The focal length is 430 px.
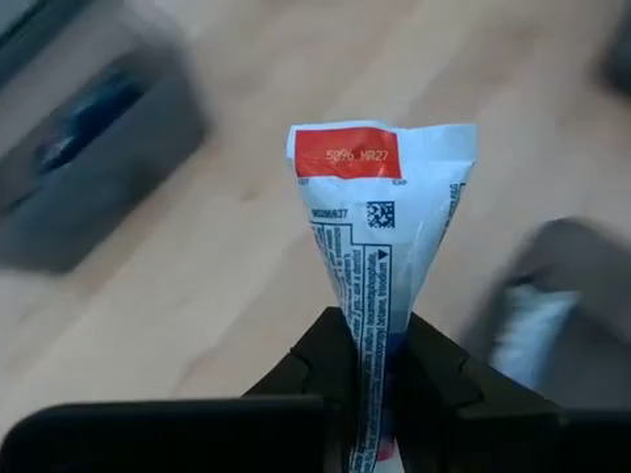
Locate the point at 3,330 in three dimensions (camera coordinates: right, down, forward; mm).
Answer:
(-227, 69, 312)

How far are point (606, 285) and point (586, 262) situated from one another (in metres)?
0.02

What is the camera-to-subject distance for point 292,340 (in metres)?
0.28

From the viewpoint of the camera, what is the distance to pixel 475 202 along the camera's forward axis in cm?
29.8

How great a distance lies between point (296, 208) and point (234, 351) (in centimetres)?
10.9

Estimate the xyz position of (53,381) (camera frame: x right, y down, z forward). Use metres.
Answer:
(-0.182, 0.101, 0.297)

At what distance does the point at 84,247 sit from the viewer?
0.32 m

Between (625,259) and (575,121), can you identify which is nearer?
(625,259)

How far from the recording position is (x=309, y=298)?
292 mm

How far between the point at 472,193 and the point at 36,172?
1.111 feet

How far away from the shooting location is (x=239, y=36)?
0.36 meters

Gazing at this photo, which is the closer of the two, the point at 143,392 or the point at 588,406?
the point at 588,406

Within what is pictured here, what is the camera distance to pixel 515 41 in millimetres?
333

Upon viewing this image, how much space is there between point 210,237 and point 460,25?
0.26 m

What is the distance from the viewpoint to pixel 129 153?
11.60 inches

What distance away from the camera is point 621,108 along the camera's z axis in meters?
0.31

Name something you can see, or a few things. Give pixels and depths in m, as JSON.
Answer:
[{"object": "small white toothpaste tube", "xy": [379, 250], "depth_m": 0.077}]

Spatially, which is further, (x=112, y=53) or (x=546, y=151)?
(x=112, y=53)
